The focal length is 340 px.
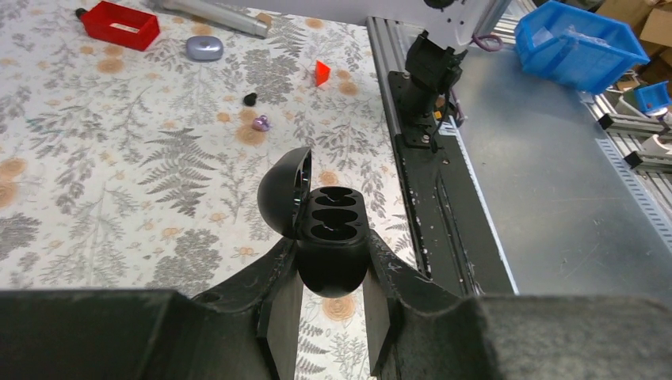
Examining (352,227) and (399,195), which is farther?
(399,195)

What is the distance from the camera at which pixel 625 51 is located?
0.735 meters

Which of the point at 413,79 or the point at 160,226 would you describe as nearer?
the point at 160,226

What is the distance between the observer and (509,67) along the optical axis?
0.814 metres

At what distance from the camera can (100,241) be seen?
1.298ft

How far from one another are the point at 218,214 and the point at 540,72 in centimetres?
79.8

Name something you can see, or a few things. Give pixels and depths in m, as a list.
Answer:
- charging case (334,229): 0.111 m

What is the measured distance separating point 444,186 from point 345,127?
7.66 inches

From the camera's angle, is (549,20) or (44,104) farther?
(549,20)

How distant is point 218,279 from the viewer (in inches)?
15.77

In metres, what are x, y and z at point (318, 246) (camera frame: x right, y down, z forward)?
(-0.006, 0.016, 0.101)

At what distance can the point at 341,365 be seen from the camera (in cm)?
37.7

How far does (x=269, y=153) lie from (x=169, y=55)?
276mm

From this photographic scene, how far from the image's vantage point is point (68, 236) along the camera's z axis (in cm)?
39.2

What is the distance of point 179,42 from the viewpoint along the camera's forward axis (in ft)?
2.037

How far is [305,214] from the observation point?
4.67 inches

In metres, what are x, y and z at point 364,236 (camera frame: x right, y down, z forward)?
(0.008, 0.014, 0.110)

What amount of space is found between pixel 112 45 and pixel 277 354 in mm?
690
